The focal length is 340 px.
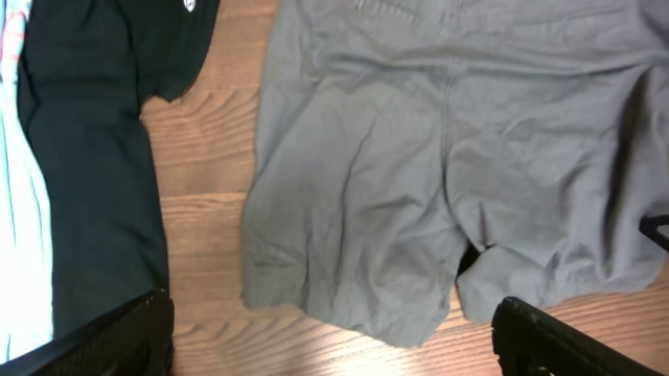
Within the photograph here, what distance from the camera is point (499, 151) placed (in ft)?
1.366

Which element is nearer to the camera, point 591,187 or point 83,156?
point 83,156

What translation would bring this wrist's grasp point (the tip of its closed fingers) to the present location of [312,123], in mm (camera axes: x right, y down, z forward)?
(-28, -113, 320)

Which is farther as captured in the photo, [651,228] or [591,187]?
[591,187]

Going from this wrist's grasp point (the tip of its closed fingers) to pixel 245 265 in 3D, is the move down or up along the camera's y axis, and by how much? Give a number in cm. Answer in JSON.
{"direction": "down", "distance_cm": 6.2}

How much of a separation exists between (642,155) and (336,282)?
40.8 centimetres

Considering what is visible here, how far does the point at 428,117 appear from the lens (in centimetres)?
41.5

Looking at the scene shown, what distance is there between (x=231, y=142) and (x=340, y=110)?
139mm

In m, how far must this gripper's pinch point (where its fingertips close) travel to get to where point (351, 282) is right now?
0.338

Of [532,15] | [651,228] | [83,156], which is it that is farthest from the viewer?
[532,15]

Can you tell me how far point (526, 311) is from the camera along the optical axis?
0.267 feet

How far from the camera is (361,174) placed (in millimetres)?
417

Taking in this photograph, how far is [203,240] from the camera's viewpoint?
42.0cm

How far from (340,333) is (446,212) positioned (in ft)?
0.661

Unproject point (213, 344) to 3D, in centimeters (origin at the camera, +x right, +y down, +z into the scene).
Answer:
(-15.4, 19.6, 42.4)

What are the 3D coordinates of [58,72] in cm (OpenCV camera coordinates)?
(-31.2, -13.1, 37.7)

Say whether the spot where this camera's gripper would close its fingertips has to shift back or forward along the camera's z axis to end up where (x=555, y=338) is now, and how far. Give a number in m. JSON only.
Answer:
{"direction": "back", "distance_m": 0.025}

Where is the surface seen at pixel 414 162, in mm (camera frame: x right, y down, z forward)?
(96, -32, 417)

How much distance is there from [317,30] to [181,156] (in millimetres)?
226

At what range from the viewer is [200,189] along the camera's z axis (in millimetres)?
417

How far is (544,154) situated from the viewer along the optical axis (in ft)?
1.367

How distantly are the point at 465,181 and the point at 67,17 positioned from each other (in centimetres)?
49.7

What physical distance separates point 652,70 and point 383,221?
0.379m

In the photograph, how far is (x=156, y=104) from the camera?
0.414 metres

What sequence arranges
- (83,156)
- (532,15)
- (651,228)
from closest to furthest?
1. (651,228)
2. (83,156)
3. (532,15)

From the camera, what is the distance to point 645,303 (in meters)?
0.423
